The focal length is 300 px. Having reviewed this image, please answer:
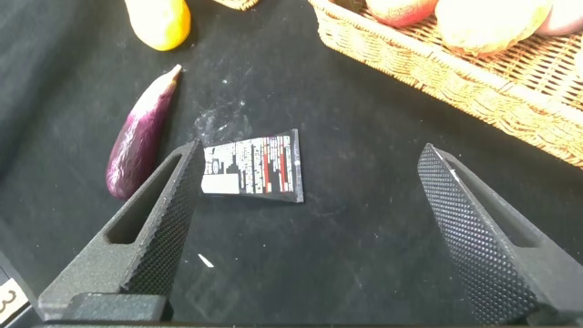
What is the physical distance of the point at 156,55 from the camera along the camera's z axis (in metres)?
0.40

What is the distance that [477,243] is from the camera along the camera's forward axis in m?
0.09

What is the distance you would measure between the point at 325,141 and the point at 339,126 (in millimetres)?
21

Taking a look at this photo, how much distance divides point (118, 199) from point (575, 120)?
44.0 centimetres

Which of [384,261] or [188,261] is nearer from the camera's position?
[384,261]

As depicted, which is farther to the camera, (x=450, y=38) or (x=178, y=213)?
(x=450, y=38)

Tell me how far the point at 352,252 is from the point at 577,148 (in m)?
0.19

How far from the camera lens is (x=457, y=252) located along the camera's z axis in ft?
0.34

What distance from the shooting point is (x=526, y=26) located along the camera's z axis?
0.713ft

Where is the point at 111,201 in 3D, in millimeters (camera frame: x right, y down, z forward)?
(-225, 44, 371)

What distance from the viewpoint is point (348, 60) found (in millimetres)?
311

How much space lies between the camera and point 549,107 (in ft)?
0.63

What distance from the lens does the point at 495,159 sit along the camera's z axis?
25.4 centimetres

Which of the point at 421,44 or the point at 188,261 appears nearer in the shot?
the point at 421,44

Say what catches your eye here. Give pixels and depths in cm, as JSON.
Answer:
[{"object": "tube", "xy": [252, 169], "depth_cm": 29.6}]

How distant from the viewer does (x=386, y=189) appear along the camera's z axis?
276 mm

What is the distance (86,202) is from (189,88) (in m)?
0.20

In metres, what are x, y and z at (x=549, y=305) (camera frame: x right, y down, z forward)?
(0.060, 0.032, 0.067)
